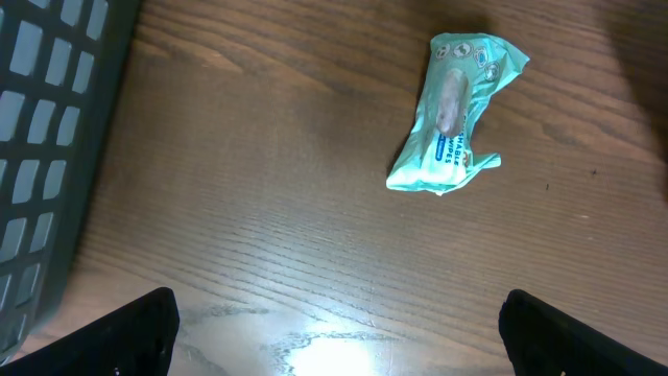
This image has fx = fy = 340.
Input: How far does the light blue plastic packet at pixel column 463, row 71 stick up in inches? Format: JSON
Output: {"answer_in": 1.7}
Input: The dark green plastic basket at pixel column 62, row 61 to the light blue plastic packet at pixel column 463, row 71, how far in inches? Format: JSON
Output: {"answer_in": 9.7}
